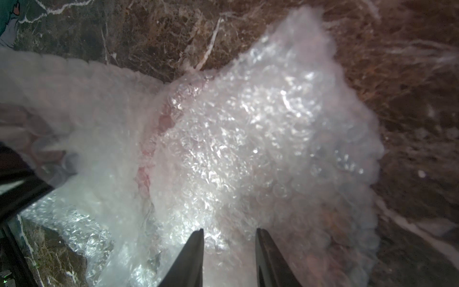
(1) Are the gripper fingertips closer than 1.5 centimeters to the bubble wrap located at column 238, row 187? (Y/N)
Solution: N
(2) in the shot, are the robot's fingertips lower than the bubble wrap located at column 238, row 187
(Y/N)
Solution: Y
